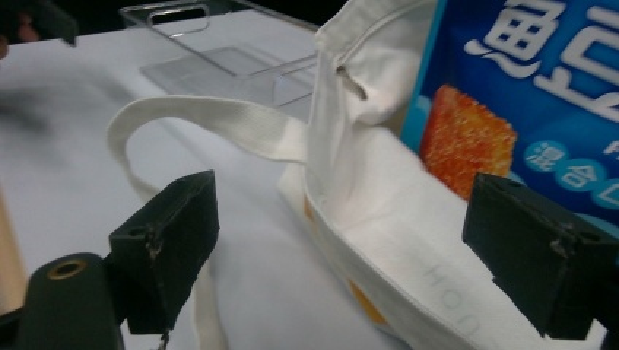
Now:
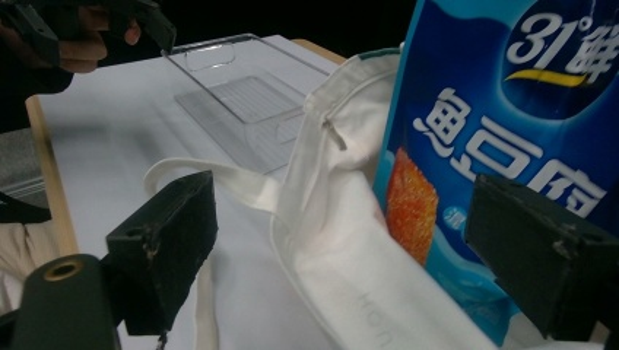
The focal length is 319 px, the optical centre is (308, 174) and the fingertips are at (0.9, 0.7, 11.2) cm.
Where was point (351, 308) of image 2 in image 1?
[418, 287]
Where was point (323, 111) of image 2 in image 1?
[336, 54]
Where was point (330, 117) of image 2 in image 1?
[344, 62]
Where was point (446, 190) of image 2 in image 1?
[528, 121]
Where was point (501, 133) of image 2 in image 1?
out of view
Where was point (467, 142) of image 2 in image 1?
[564, 49]
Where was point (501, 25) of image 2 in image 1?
out of view
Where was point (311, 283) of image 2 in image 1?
[362, 257]
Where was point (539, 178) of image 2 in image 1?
out of view
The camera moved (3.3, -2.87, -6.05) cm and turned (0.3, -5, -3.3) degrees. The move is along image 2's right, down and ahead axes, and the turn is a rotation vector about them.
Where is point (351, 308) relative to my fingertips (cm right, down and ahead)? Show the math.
Match in image 1: (418, 287)
Lens distortion: small
Corrected for the turn = (418, 287) rotated by (-0.3, 5, 3.3) degrees = (443, 300)
Shift in x = 443 - 351 = 92 px
Pixels from centre = 443 - 308 = 135 px
Depth = (focal length * move right - pixels from centre * move ahead) / shift = (319 * 3.3 - 135 * (-6.05)) / 92 = (1052.7 - (-816.75)) / 92 = 1869.45 / 92 = 20.3 cm
Right of the camera = (x - centre x) * depth / focal length = (351 - 308) * 20.3 / 319 = 2.7 cm
Down from the camera = (y - centre y) * depth / focal length = (308 - 174) * 20.3 / 319 = 8.5 cm
Offset = (right, down, depth) - fingertips = (2.7, 8.5, 20.3) - (0.9, 0.7, 11.2) = (1.8, 7.8, 9.1) cm
Between the fingers? no
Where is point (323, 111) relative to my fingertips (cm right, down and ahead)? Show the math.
Match in image 1: (336, 54)
Lens distortion: small
Corrected for the turn = (336, 54) rotated by (-0.3, 5, 3.3) degrees = (371, 57)
Shift in y = 57 - 111 = -54 px
Pixels from centre = 57 - 174 = -117 px
Depth = (focal length * move down - pixels from centre * move ahead) / shift = (319 * (-2.87) - (-117) * (-6.05)) / (-54) = (-915.53 - 707.85) / (-54) = -1623.38 / (-54) = 30.1 cm
Right of the camera = (x - centre x) * depth / focal length = (323 - 308) * 30.1 / 319 = 1.4 cm
Down from the camera = (y - centre y) * depth / focal length = (111 - 174) * 30.1 / 319 = -5.9 cm
Offset = (right, down, depth) - fingertips = (1.4, -5.9, 30.1) - (0.9, 0.7, 11.2) = (0.5, -6.6, 18.9) cm
Between the fingers? no
